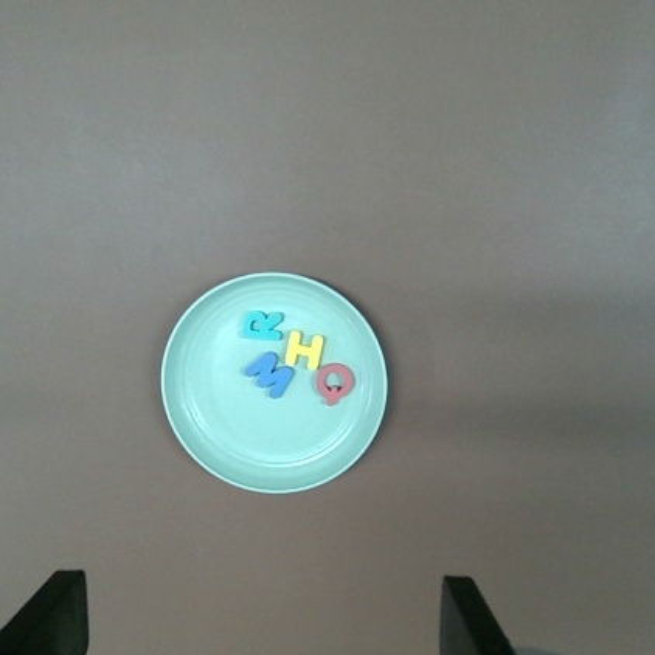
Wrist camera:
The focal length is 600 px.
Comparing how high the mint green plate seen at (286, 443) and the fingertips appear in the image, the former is higher.
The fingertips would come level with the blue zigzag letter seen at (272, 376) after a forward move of 38.2 cm.
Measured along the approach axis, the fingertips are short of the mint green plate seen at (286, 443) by 39.5 cm.
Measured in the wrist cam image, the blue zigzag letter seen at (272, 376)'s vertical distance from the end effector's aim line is 3.1 cm up.
